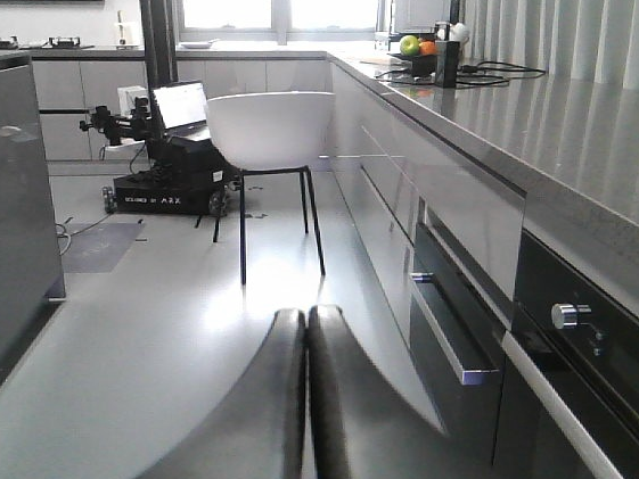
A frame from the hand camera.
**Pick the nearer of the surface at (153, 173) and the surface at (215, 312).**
surface at (215, 312)

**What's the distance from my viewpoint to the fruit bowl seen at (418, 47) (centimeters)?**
216

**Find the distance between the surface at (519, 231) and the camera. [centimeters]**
87

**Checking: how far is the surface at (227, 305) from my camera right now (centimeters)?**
222

